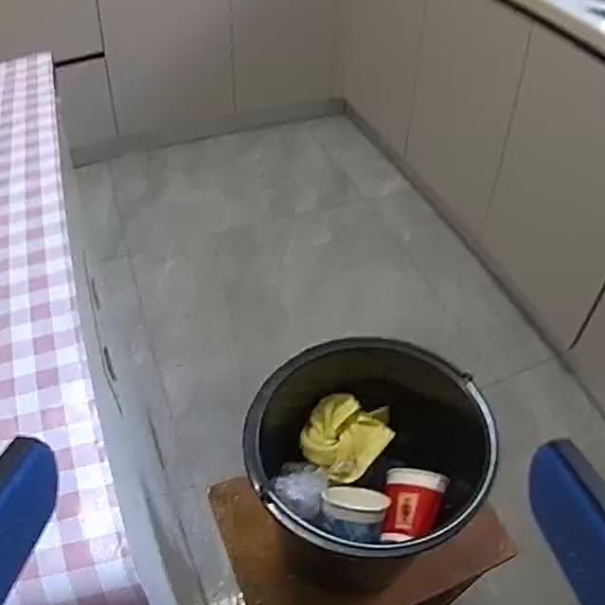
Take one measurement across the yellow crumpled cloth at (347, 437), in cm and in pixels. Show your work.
Actual size ≈ 9.1 cm
Edges: (312, 409), (374, 460)
Apparent size = √((374 - 312)² + (460 - 409)²) = 80 px
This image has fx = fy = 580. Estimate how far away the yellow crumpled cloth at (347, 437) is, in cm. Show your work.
Distance = focal length · actual size / apparent size = 580 · 9.1 / 80 = 66.0 cm
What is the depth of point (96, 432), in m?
0.305
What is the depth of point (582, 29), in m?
1.001
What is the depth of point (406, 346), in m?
0.599
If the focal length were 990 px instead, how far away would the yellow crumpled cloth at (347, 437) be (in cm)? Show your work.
Distance = focal length · actual size / apparent size = 990 · 9.1 / 80 = 112.6 cm
